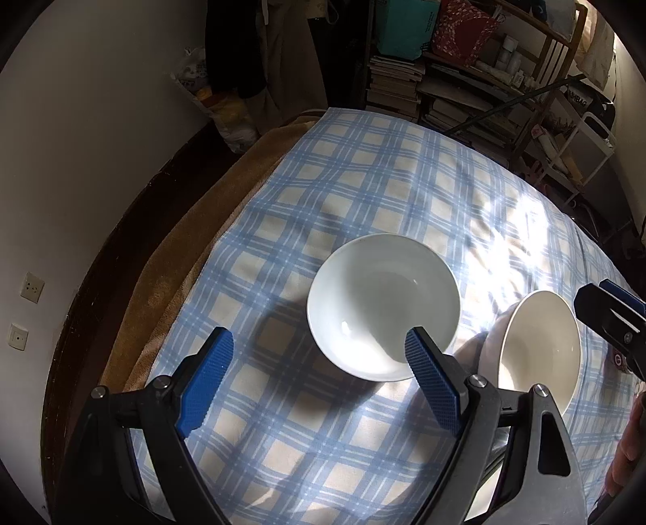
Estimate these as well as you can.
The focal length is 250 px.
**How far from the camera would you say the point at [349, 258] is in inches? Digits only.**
7.7

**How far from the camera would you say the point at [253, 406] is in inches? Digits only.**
7.4

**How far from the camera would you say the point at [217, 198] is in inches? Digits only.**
14.2

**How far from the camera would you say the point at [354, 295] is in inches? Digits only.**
8.2

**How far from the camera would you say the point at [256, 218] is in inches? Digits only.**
11.0

